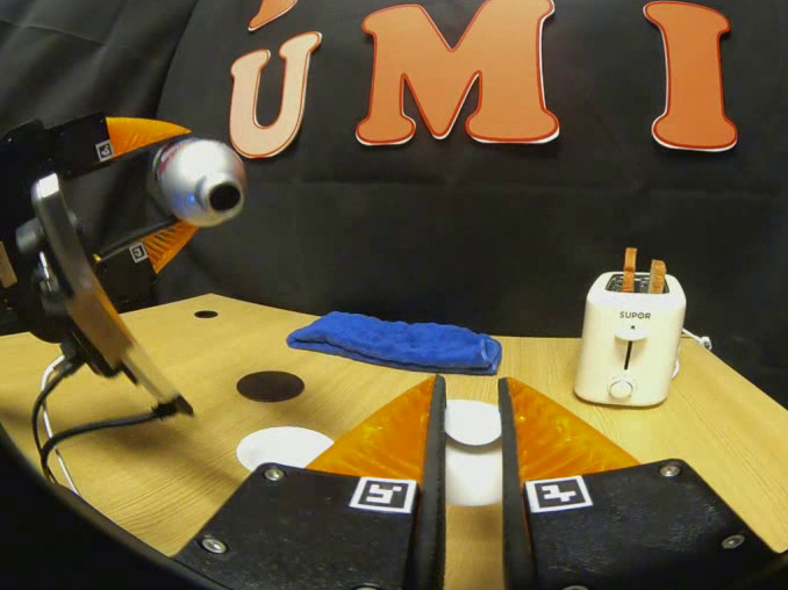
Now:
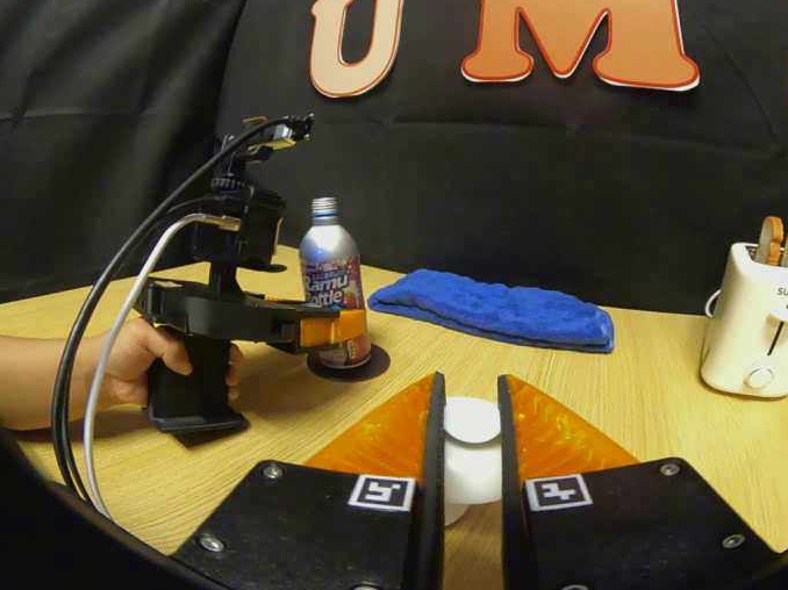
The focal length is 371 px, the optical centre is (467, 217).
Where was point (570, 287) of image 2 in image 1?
[461, 321]
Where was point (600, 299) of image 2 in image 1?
[488, 329]
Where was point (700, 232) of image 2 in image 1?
[571, 265]
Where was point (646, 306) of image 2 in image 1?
[526, 332]
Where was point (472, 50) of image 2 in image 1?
[364, 115]
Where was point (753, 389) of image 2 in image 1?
[619, 399]
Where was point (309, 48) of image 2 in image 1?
[229, 109]
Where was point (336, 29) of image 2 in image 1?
[251, 92]
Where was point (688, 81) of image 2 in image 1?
[549, 133]
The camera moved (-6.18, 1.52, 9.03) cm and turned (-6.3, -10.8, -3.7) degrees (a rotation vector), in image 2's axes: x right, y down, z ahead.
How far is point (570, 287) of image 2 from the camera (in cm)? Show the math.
Same point in image 1: (461, 321)
Lens distortion: too large to triangulate
Depth by eye: about 57.6 cm
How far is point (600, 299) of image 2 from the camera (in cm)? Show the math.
Same point in image 1: (488, 329)
Lens distortion: too large to triangulate
Depth by eye: about 55.9 cm
